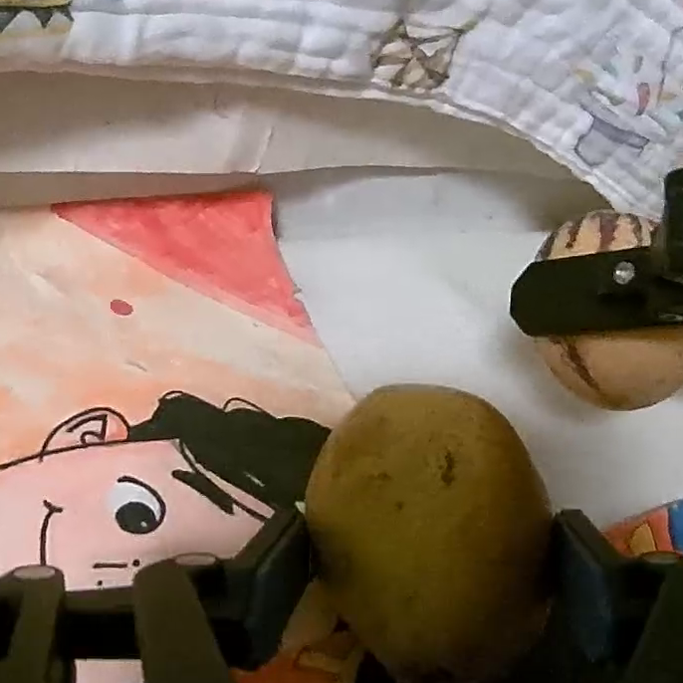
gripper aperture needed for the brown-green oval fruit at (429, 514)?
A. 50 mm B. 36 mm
A
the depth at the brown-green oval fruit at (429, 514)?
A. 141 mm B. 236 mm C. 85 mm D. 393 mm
A
